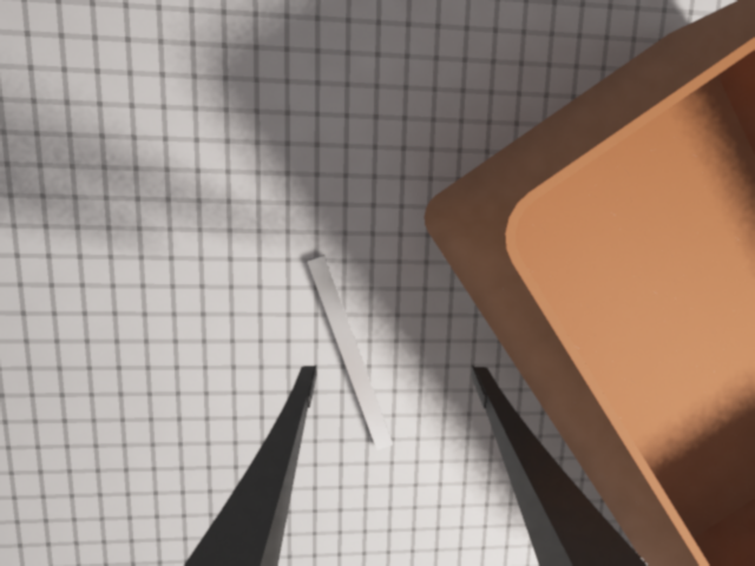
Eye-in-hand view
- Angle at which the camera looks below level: 78 deg
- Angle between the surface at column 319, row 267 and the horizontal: 1 deg
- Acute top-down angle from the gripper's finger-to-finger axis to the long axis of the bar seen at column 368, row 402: 71 deg
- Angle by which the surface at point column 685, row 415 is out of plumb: 90 deg
